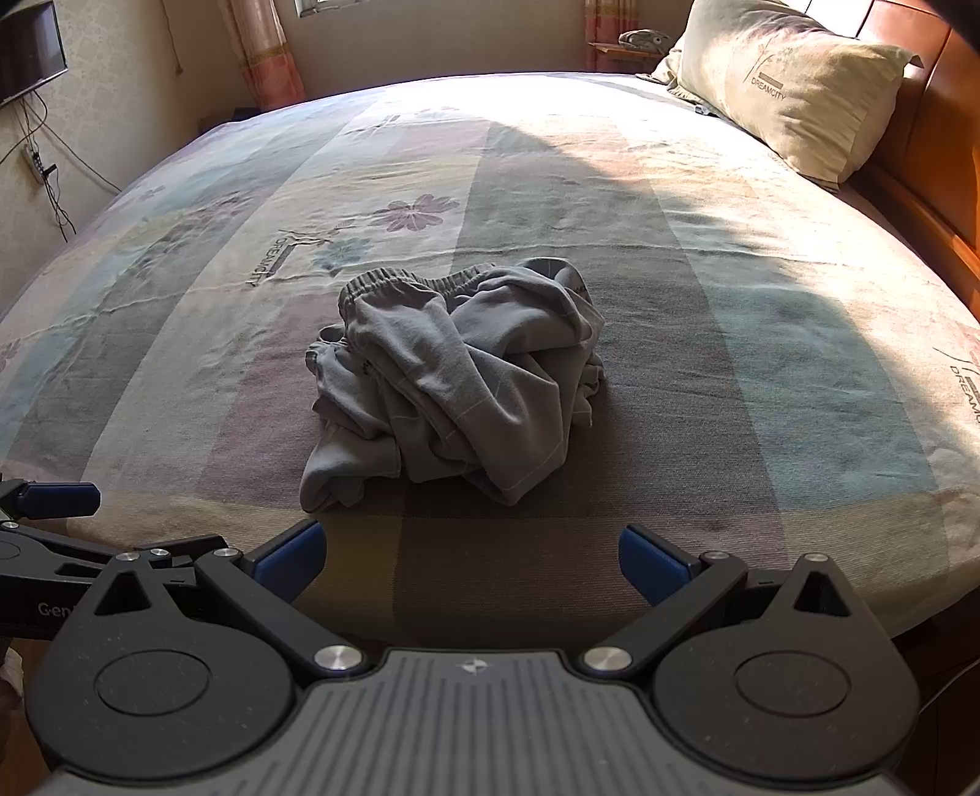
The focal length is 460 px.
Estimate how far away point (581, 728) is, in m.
0.044
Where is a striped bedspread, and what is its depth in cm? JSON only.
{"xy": [787, 401], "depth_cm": 29.2}
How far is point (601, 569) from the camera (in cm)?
24.2
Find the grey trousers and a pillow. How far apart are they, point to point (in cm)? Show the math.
Grey trousers: at (467, 374), depth ~ 23.0 cm
Pillow: at (797, 95), depth ~ 48.5 cm
Gap in the image plane ~ 78.7 cm
Depth gap = 48.5 - 23.0 = 25.5 cm
Total distance = sqrt(gap in the image plane**2 + depth gap**2) = sqrt(78.7**2 + 25.5**2) = 82.7 cm
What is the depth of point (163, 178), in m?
0.963
